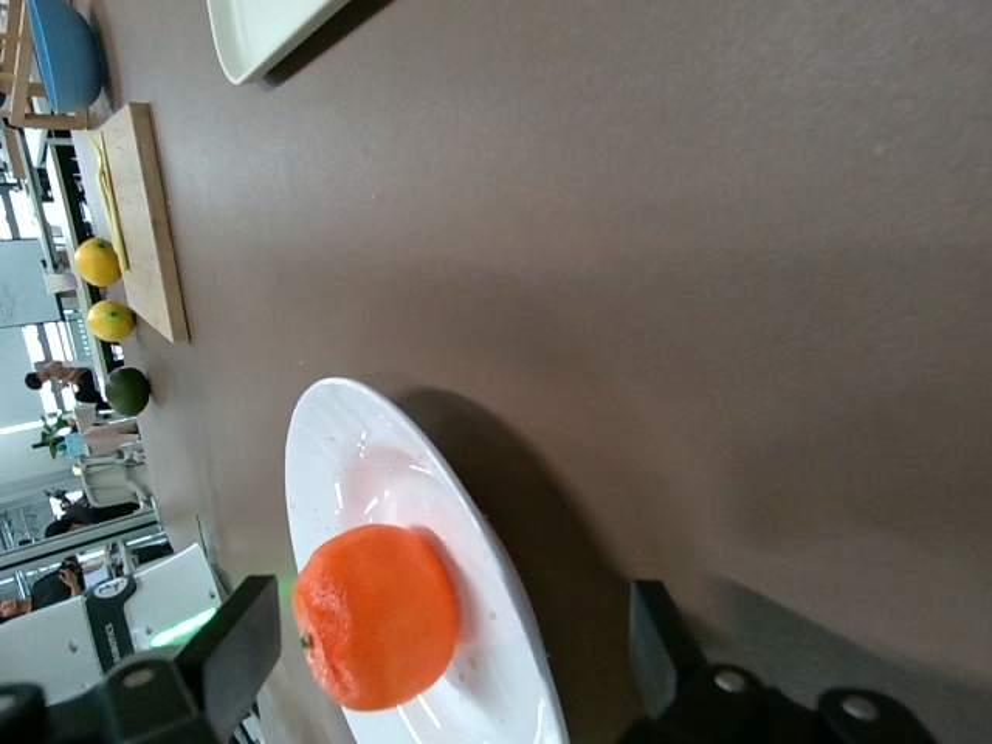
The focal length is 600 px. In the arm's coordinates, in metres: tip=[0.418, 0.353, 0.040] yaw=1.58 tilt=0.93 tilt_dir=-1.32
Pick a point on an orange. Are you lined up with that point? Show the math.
Orange: pixel (374, 595)
Spot straight below the gripper: (581, 533)
Error right in the picture ≈ -0.067 m
Error up in the picture ≈ -0.044 m
Picture right, in the arm's axes = (cos(yaw), sin(yaw)) = (cos(1.58), sin(1.58)) = (-0.009, 1.000)
Picture up, in the arm's axes = (-sin(yaw), cos(yaw)) = (-1.000, -0.009)
Move = error right · picture right + error up · picture up = -0.067 · (-0.009, 1.000) + (-0.044) · (-1.000, -0.009) = (0.045, -0.067) m
Goal = tip + move = (0.418, 0.353) + (0.045, -0.067) = (0.463, 0.286) m
Distance to move = √(0.045² + (-0.067)²) = 0.081 m
Lined up (within 0.02 m)? 0.081 ≥ 0.02, so no
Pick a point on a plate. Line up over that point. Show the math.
Plate: pixel (363, 465)
Spot straight below the gripper: (581, 533)
Error right in the picture ≈ -0.126 m
Error up in the picture ≈ -0.020 m (measured in the arm's xy plane; from this camera angle, the point appears above the landing spot)
Picture right, in the arm's axes = (cos(yaw), sin(yaw)) = (cos(1.58), sin(1.58)) = (-0.009, 1.000)
Picture up, in the arm's axes = (-sin(yaw), cos(yaw)) = (-1.000, -0.009)
Move = error right · picture right + error up · picture up = -0.126 · (-0.009, 1.000) + (-0.020) · (-1.000, -0.009) = (0.021, -0.126) m
Goal = tip + move = (0.418, 0.353) + (0.021, -0.126) = (0.439, 0.227) m
Distance to move = √(0.021² + (-0.126)²) = 0.128 m
Lined up already (within 0.02 m)? 0.128 ≥ 0.02, so no
